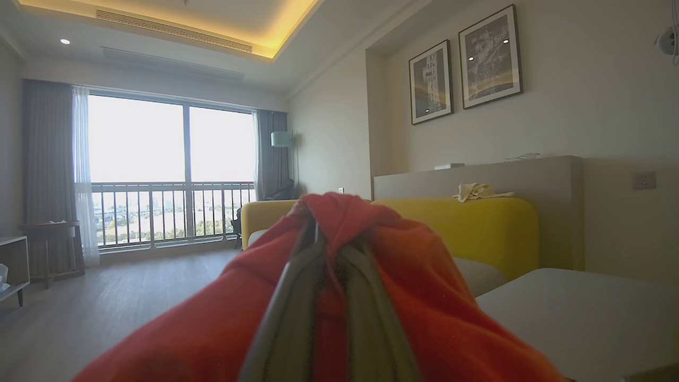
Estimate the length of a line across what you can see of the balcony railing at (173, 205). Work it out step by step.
Actual size ≈ 74.8 cm
Edges: (173, 182), (174, 241)
Apparent size = √((174 − 173)² + (241 − 182)²) = 59 px
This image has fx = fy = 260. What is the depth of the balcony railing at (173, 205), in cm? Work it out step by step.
Depth = focal length × actual size / apparent size = 260 × 74.8 / 59 = 329.6 cm
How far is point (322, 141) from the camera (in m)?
3.208
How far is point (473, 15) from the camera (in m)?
1.907
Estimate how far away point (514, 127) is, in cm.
170.0
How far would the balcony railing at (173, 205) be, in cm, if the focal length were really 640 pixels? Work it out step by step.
Depth = focal length × actual size / apparent size = 640 × 74.8 / 59 = 811.4 cm
